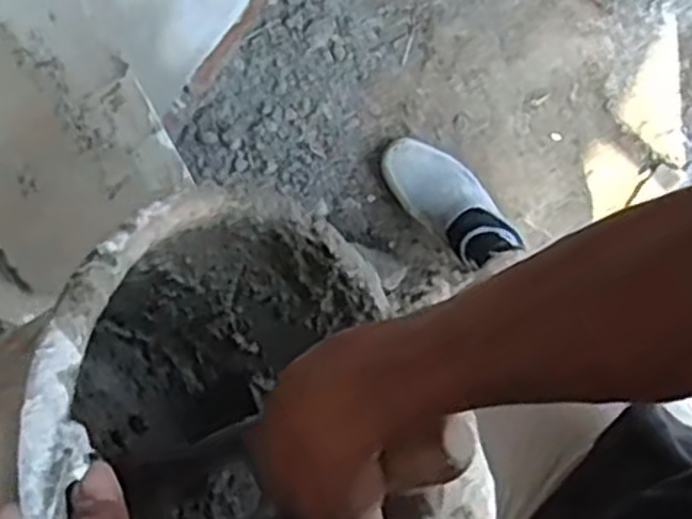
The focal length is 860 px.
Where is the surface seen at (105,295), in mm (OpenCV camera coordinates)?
(-107, 15, 393)

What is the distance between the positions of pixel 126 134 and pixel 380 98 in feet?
1.786

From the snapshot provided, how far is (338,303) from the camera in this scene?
0.558 metres

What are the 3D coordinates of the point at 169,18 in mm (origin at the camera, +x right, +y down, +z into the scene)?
(-211, -291, 1018)

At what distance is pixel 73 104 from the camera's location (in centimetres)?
71.9

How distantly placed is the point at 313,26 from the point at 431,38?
0.183m

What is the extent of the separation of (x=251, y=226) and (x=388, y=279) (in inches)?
29.30

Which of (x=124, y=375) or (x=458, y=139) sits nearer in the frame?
(x=124, y=375)

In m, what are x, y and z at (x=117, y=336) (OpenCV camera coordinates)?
(-0.156, 0.050, 0.604)

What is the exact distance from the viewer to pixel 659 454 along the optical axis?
1.618 feet

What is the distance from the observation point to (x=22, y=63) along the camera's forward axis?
2.009 feet

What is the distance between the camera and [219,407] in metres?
0.629

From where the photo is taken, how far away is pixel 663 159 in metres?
1.277

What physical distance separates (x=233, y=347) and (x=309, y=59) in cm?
77.3

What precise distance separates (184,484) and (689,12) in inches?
44.54

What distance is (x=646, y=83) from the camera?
1311 millimetres

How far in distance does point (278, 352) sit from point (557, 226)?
776 mm

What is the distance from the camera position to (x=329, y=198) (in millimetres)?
1276

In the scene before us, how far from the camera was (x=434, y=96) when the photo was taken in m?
1.286
